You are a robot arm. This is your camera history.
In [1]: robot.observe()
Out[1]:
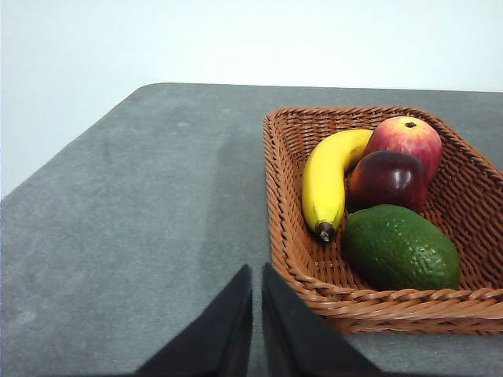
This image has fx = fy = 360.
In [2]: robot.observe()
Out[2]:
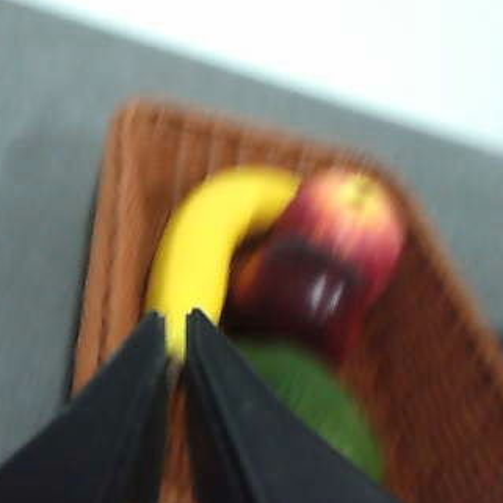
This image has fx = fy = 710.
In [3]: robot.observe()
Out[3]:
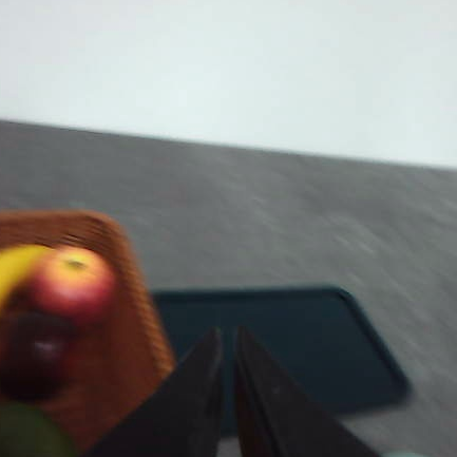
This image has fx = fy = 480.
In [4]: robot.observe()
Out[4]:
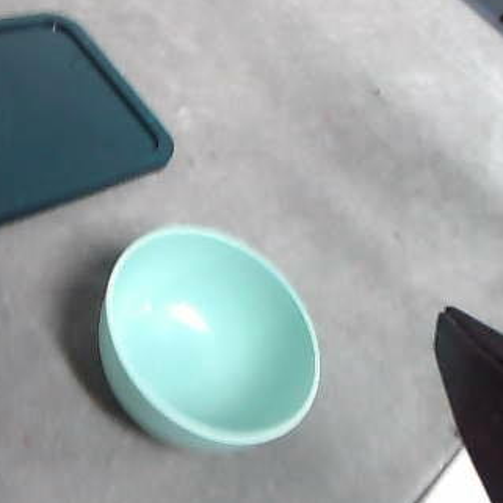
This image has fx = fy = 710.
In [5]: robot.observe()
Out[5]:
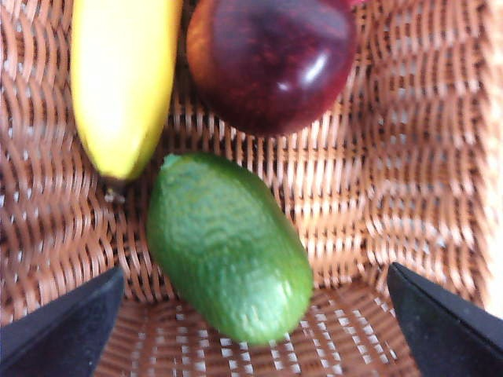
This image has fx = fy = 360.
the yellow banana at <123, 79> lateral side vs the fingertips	Left.
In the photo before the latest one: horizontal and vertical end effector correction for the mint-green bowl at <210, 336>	1.9 cm to the right, then 17.0 cm down.
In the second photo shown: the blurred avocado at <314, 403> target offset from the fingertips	4.9 cm to the right, then 10.4 cm down, then 10.9 cm forward.
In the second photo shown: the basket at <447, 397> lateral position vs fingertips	12.4 cm to the right.
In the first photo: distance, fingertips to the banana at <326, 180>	19.8 cm.
